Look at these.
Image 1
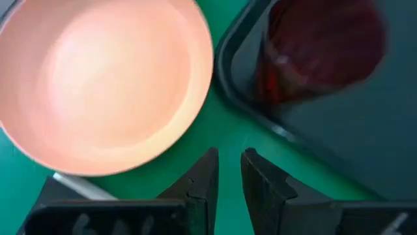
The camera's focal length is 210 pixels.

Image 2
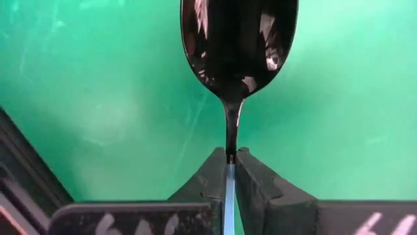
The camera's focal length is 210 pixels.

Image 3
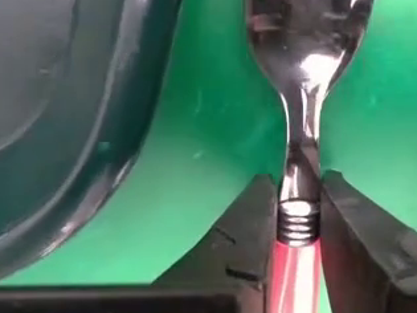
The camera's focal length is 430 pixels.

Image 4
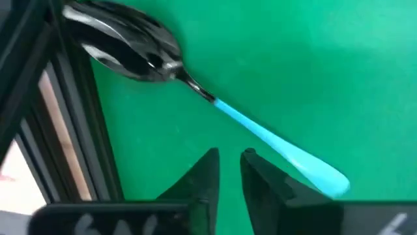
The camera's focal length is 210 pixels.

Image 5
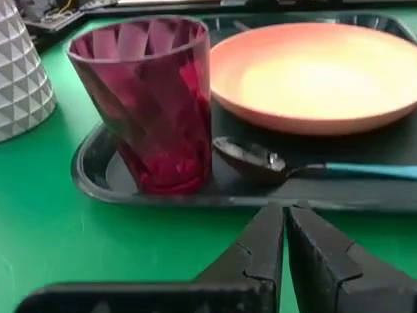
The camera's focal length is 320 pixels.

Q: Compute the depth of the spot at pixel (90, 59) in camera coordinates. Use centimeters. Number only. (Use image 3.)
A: 9.5
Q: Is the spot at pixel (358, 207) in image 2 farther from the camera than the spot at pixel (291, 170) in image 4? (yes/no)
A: no
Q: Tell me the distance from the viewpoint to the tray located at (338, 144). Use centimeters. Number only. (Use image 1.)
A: 26.7
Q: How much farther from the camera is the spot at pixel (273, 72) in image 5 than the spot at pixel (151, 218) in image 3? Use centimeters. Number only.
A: 30.9
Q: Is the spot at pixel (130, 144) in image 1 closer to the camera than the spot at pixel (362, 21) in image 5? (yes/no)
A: yes
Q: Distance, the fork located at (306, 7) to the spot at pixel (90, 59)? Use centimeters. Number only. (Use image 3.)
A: 4.7
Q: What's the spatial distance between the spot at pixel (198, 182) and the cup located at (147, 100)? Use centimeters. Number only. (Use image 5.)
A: 8.9
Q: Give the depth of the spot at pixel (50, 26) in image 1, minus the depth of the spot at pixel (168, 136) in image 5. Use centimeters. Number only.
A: 4.0
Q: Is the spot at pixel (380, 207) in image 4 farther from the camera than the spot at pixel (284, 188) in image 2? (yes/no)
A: no
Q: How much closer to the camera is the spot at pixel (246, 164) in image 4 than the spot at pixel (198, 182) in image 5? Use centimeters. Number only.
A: 18.6
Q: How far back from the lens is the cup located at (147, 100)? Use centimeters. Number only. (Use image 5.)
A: 21.3
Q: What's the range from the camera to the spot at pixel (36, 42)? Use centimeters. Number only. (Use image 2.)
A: 11.8
